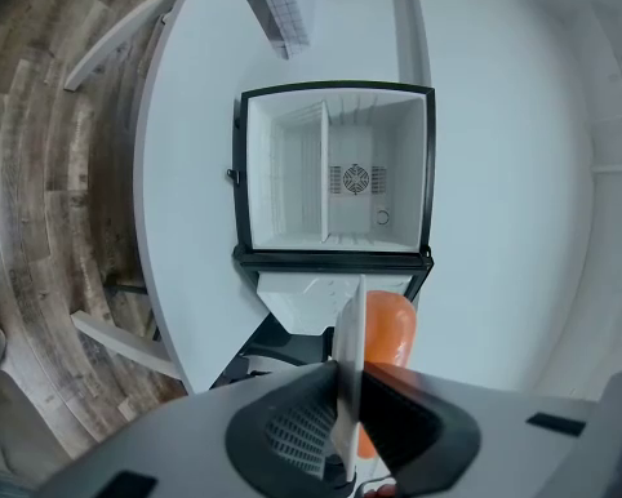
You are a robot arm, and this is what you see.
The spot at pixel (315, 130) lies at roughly 0.59 m from the camera.
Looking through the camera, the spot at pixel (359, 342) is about 0.09 m away.
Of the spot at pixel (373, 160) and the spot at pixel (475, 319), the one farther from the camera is the spot at pixel (475, 319).
